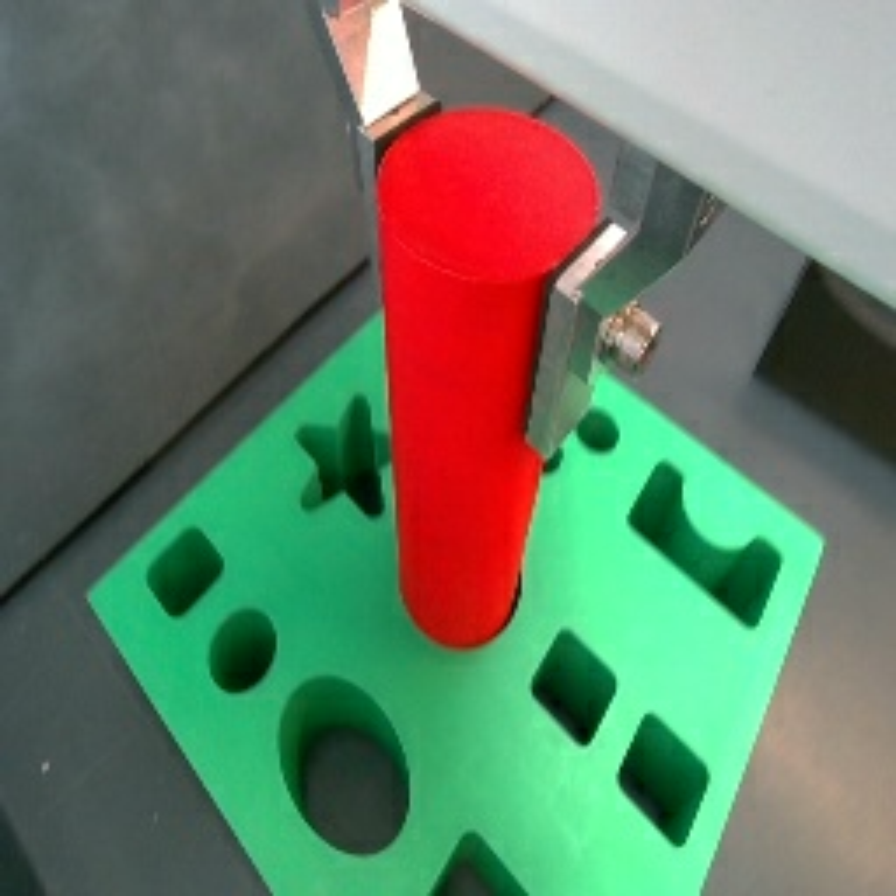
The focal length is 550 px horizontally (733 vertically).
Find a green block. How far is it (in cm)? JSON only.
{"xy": [603, 740], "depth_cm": 20.5}
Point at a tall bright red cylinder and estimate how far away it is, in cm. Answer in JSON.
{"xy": [481, 211], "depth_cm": 11.7}
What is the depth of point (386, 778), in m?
0.24
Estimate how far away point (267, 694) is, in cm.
21.0
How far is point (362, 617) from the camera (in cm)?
22.5
